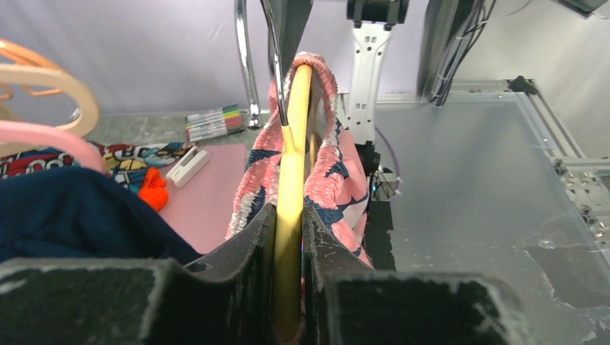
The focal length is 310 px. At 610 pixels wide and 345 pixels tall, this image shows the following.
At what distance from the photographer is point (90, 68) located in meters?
0.78

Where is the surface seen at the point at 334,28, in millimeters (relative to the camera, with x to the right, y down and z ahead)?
(67, -327, 692)

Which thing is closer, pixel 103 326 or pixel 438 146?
pixel 103 326

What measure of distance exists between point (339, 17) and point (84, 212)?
24.65 inches

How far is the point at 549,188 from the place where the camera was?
65.4 centimetres

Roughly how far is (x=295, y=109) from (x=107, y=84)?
86.2 cm

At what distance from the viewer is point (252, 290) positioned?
71 millimetres

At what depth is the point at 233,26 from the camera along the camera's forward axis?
2.271 ft

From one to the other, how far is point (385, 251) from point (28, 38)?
922 mm

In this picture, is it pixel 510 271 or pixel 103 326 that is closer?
pixel 103 326

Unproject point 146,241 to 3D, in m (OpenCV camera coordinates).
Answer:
(-0.143, 0.061, 0.280)

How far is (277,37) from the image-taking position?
0.13 m

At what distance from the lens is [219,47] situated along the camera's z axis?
28.77 inches

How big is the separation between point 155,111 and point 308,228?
0.92 metres

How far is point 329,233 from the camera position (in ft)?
0.35

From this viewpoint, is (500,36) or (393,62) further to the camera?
(500,36)

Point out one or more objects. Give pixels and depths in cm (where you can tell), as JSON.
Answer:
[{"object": "shorts", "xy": [338, 172]}, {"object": "pink mat", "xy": [208, 194], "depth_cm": 68.2}, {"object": "yellow bar", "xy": [291, 180], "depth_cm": 13.7}]

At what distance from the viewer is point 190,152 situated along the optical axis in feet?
2.35
